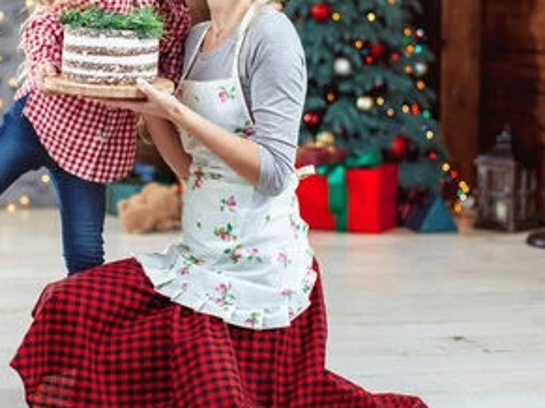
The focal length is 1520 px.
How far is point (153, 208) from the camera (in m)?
6.047
